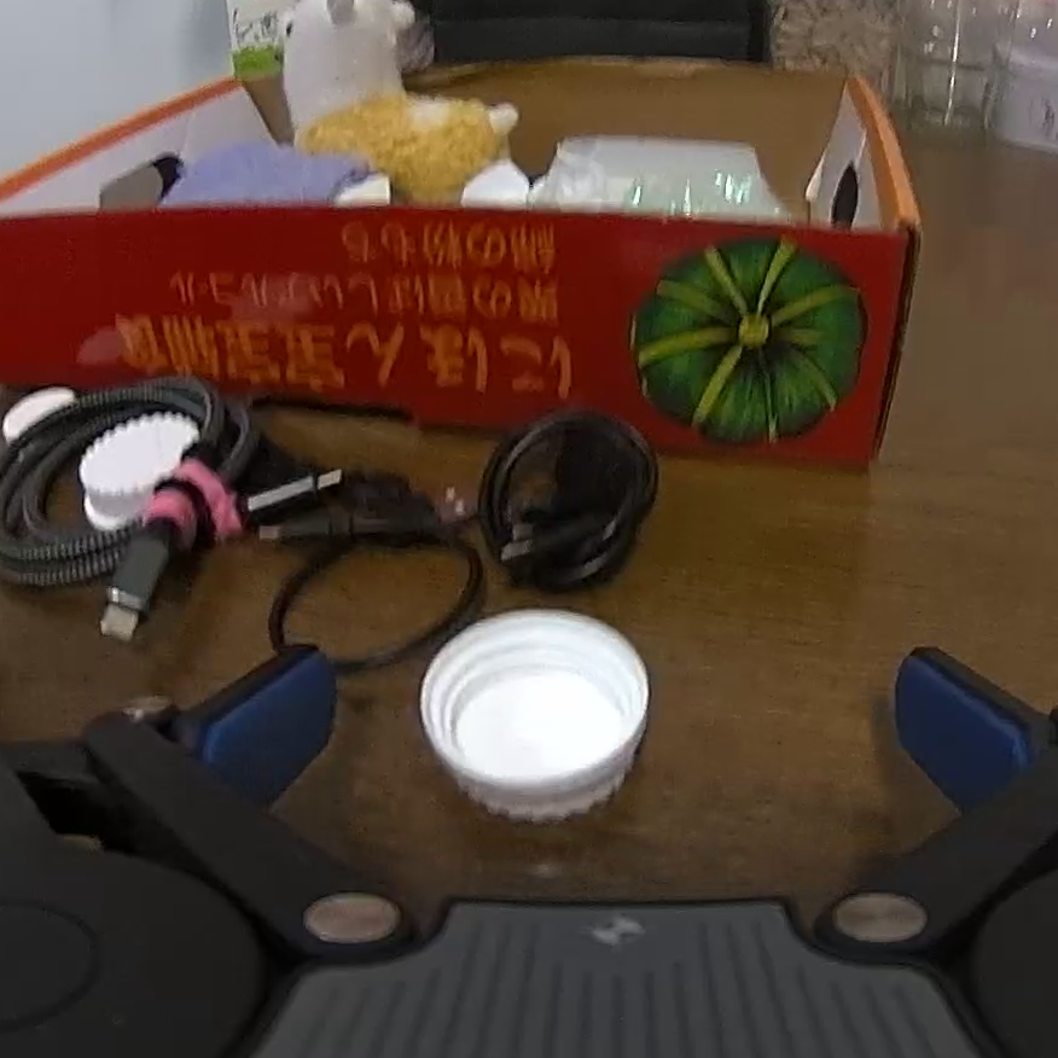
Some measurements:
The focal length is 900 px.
(1) Check whether the white cap near 534,701 measures more than 22 millimetres from side to side.
Solution: yes
(2) Estimate the camera's range to the box near 434,314.
Solution: 238 millimetres
(3) Estimate depth: the white cap near 534,701.
Solution: 162 millimetres
